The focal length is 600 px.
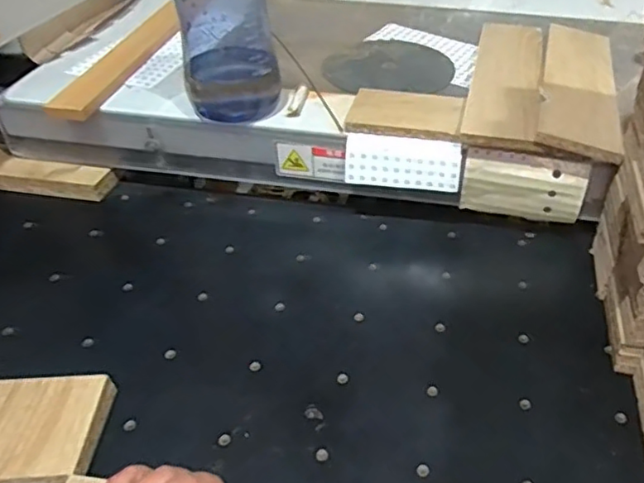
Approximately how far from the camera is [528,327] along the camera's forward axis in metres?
0.588

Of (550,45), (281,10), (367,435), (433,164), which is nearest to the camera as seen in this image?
(367,435)

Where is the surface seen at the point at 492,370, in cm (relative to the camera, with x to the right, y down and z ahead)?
(16.3, 12.1, 55.6)

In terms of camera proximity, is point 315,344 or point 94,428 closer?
point 94,428

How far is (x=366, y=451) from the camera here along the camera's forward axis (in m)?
0.503

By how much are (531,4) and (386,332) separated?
70.1 cm

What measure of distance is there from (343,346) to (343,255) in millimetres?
133

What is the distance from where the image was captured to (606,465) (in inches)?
18.71

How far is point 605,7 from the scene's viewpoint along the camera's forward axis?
951mm

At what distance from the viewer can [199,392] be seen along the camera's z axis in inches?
22.08

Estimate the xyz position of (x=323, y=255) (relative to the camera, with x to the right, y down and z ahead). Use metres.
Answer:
(0.004, 0.016, 0.700)

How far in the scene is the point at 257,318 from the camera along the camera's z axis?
0.630 metres

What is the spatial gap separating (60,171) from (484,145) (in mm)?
550

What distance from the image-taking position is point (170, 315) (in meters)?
0.638

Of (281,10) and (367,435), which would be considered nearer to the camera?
(367,435)

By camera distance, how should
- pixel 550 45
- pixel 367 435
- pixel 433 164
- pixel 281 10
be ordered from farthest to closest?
pixel 281 10 > pixel 550 45 > pixel 433 164 > pixel 367 435

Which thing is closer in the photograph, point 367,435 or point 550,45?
point 367,435

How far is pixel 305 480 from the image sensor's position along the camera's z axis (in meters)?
0.485

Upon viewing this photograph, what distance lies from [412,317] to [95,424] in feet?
0.980

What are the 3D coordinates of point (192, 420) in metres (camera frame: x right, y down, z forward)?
(-0.107, 0.152, 0.539)

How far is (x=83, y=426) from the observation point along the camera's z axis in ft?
1.697

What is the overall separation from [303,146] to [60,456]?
15.23 inches

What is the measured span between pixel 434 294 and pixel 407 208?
140mm
